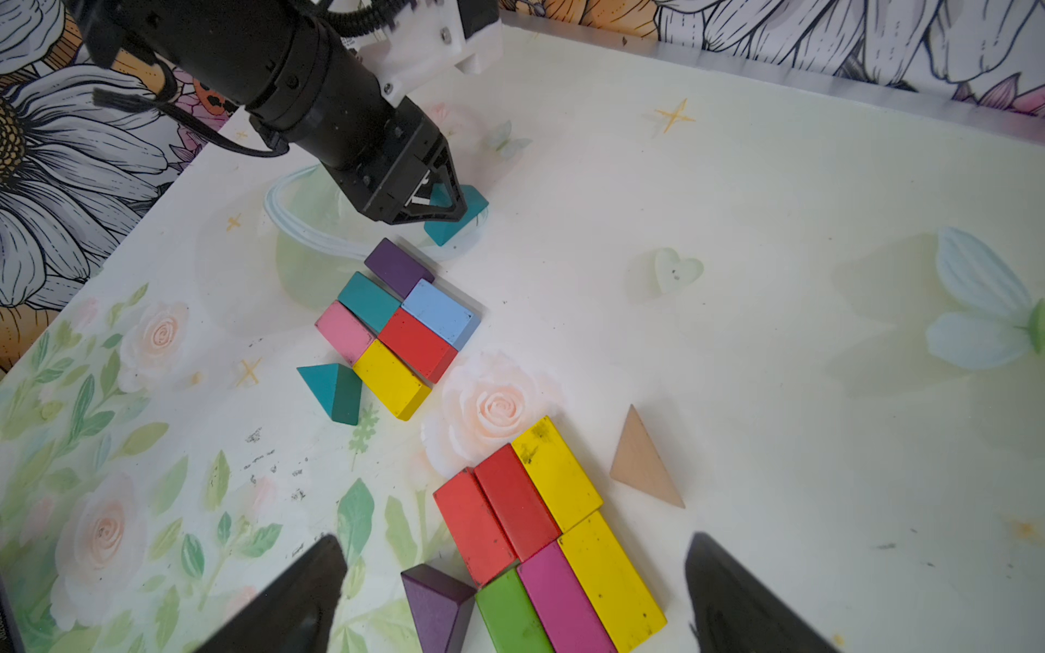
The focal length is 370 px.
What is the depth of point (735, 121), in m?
0.288
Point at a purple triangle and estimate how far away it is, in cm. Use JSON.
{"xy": [438, 612], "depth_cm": 20.5}
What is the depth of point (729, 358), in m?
0.235
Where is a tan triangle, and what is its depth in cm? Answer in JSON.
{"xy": [646, 464], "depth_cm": 20.4}
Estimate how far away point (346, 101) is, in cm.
20.4
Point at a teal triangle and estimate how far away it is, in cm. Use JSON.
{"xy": [332, 390], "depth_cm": 27.1}
